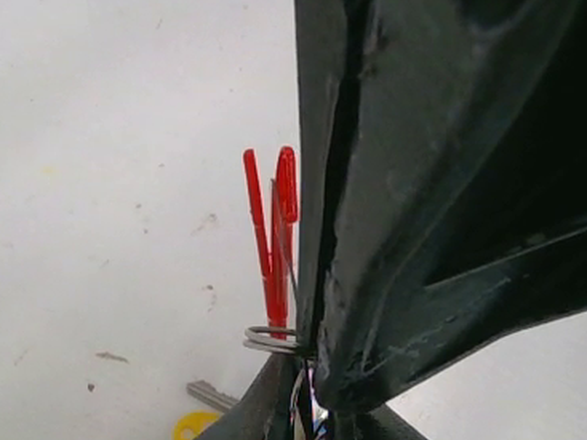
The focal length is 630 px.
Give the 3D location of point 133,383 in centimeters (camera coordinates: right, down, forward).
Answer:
(-7.3, 7.4, 28.2)

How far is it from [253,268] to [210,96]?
12.1 centimetres

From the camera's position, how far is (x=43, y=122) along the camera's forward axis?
36.9cm

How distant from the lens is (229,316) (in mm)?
303

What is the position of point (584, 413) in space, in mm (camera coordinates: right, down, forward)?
(137, 91, 281)

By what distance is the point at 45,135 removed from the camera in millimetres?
363

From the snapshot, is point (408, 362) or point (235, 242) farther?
point (235, 242)

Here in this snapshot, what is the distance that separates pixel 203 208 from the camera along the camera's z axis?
1.112ft

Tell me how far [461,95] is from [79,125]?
354mm

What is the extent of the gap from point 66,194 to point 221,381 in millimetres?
136

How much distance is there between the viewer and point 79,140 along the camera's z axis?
363 millimetres

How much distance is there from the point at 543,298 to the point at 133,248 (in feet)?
0.871

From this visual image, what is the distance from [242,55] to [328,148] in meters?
0.354

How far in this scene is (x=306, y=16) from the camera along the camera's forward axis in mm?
67

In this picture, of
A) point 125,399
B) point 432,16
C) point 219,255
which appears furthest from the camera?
point 219,255

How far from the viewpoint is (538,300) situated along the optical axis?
84mm

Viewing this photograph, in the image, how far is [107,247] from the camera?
32.3 cm

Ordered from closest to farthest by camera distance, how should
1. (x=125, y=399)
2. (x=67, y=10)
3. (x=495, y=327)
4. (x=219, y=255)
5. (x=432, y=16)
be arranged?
(x=432, y=16), (x=495, y=327), (x=125, y=399), (x=219, y=255), (x=67, y=10)

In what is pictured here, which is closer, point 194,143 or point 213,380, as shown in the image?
point 213,380

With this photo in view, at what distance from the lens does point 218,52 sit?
40.8 centimetres

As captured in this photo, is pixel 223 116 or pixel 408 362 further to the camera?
pixel 223 116

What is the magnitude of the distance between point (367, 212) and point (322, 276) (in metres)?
0.023

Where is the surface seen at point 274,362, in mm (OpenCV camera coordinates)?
(-4, 31, 135)
